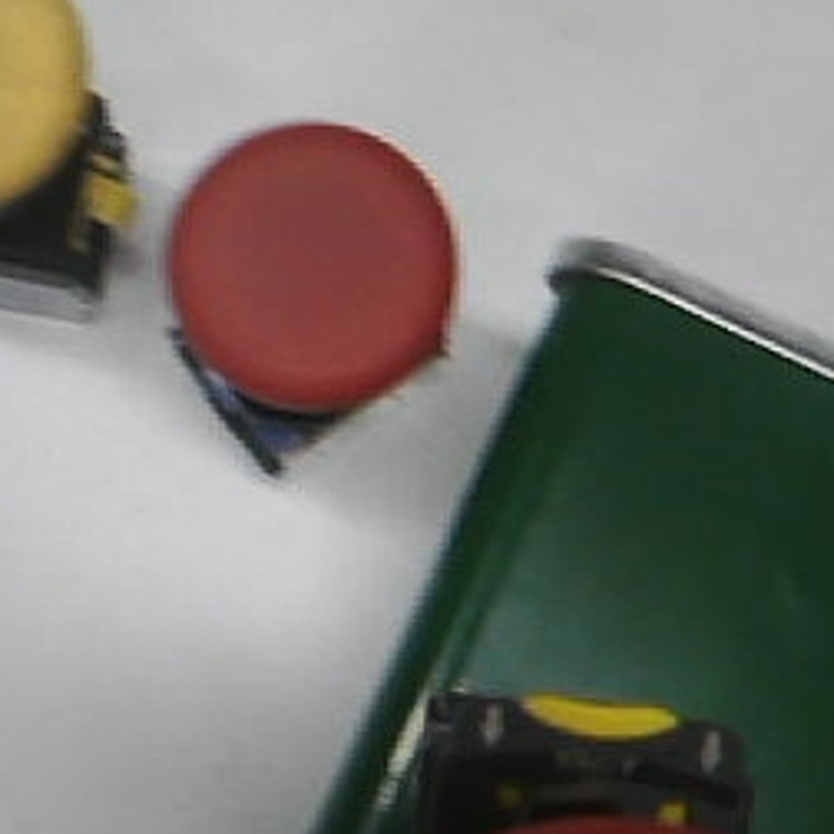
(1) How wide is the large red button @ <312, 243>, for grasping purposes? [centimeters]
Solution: 3.7 cm
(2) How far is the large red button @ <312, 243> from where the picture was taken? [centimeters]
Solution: 21.3 cm
